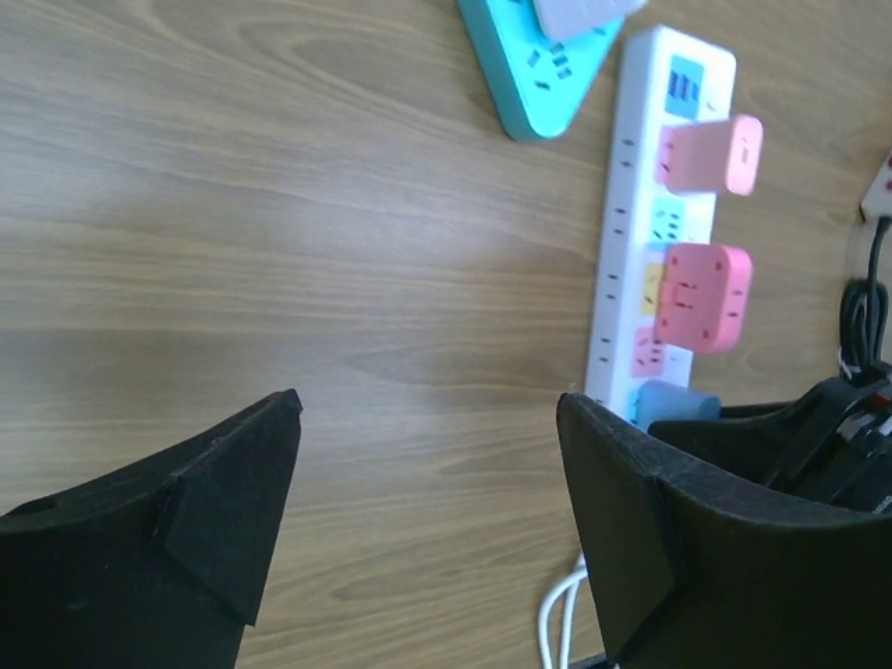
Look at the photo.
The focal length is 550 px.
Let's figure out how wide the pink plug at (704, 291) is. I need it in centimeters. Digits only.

5.3

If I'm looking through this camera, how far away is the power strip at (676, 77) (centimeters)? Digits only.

32.2

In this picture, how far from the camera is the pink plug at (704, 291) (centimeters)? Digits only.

32.1

